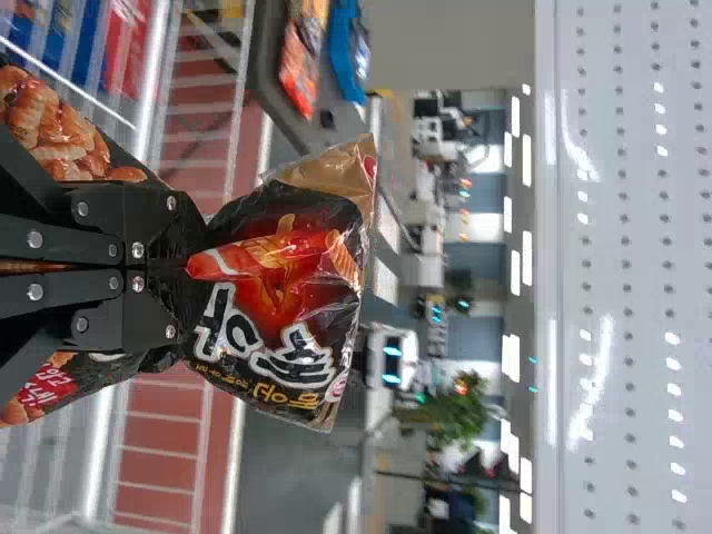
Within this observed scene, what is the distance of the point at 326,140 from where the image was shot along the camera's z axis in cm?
150.0

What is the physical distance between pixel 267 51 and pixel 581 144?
0.904 meters

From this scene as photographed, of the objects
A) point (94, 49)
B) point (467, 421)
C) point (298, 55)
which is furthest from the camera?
point (467, 421)

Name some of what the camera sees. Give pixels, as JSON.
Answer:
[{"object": "black snack bag", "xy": [284, 279]}]

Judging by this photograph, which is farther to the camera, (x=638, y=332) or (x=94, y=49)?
(x=94, y=49)

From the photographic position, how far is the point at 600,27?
32.5 centimetres

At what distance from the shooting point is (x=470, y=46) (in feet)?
6.365

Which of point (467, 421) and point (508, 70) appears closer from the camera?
point (508, 70)

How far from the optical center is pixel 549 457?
0.931 feet

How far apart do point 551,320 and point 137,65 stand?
0.421 m

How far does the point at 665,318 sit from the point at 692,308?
0.017 m

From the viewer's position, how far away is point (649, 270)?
0.290 meters

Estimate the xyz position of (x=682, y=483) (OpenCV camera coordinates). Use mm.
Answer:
(196, 134, 266)

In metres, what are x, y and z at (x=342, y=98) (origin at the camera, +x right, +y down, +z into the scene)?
(-0.072, -0.633, 1.665)

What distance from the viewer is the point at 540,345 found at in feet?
0.970

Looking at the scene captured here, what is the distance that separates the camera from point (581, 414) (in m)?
0.284

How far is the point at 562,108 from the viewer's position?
0.320 metres

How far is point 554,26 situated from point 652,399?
0.909 ft
